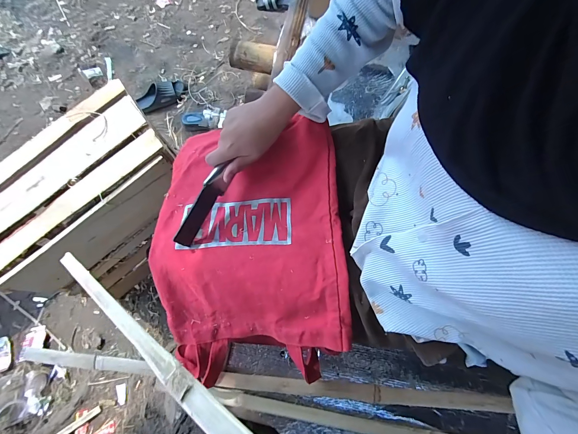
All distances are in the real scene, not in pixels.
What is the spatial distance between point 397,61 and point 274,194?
44.7 centimetres

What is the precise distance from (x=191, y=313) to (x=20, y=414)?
977 mm

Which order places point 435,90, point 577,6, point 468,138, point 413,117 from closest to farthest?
1. point 577,6
2. point 468,138
3. point 435,90
4. point 413,117

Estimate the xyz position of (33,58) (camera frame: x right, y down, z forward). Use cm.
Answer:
(-124.1, -76.9, 134.7)

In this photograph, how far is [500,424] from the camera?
468mm

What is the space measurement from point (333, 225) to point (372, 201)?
79mm

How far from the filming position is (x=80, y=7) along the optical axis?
1.479 m

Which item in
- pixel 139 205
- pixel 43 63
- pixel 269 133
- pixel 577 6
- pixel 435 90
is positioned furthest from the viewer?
pixel 43 63

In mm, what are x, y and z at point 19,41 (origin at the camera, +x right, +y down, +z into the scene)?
(-1377, -898, 1415)

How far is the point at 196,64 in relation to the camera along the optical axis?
1.329 metres

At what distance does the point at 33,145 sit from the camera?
2.383ft

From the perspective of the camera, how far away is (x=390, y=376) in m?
0.482

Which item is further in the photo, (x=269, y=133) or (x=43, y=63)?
(x=43, y=63)

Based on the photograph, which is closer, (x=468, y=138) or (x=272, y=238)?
(x=468, y=138)

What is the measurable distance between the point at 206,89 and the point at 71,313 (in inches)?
41.54

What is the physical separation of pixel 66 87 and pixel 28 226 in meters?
1.049

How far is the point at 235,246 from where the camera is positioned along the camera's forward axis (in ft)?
1.369

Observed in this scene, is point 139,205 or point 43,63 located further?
point 43,63

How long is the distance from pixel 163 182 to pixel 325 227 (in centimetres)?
51.7

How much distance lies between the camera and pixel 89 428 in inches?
33.43

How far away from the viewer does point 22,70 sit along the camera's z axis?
134.6cm

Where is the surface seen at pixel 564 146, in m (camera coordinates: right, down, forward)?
(0.143, -0.037, 0.144)

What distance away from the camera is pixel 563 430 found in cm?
22.1
